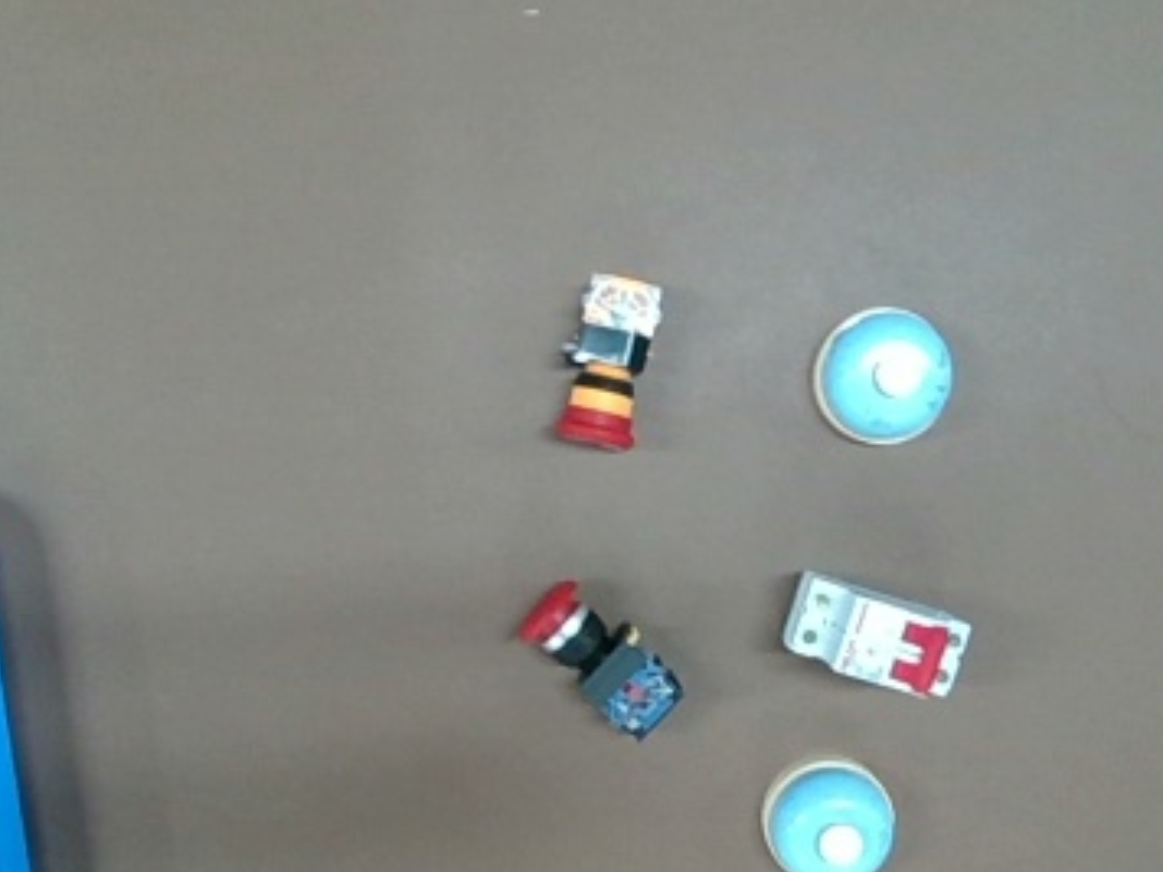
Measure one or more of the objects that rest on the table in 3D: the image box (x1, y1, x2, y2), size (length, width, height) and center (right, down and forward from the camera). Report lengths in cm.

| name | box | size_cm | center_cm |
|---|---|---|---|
| light blue round object | [813, 307, 957, 444] | [5.9, 5.9, 4.1] | [13.9, -2.7, 59.1] |

